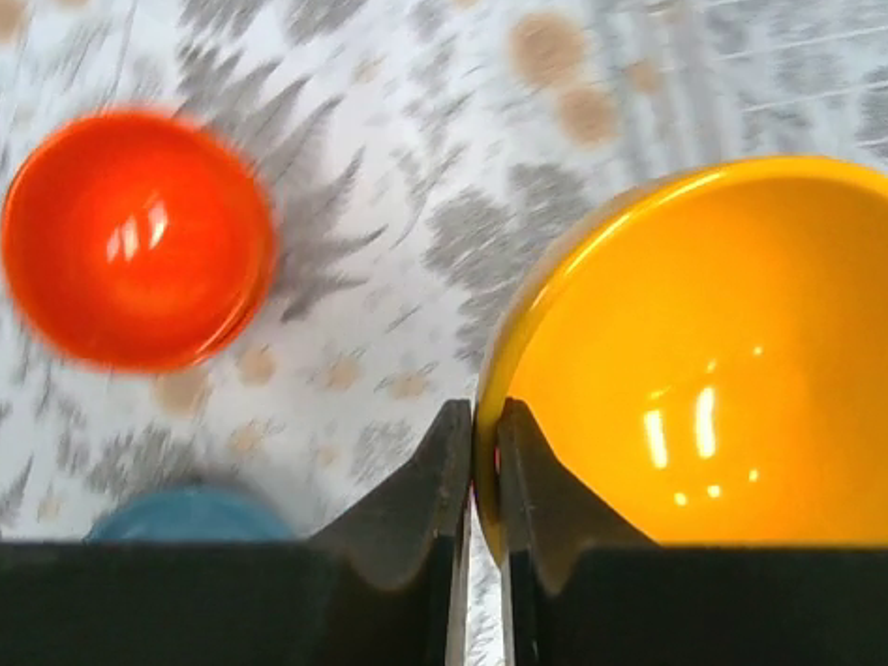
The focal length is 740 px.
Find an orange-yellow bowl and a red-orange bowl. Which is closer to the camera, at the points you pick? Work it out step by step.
Orange-yellow bowl: pixel (753, 351), depth ~ 17.4 cm
Red-orange bowl: pixel (137, 239), depth ~ 34.4 cm
Compare the depths: 17.4 < 34.4
Answer: orange-yellow bowl
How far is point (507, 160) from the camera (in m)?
0.383
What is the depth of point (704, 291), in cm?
16.9
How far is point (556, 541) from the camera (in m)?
0.079
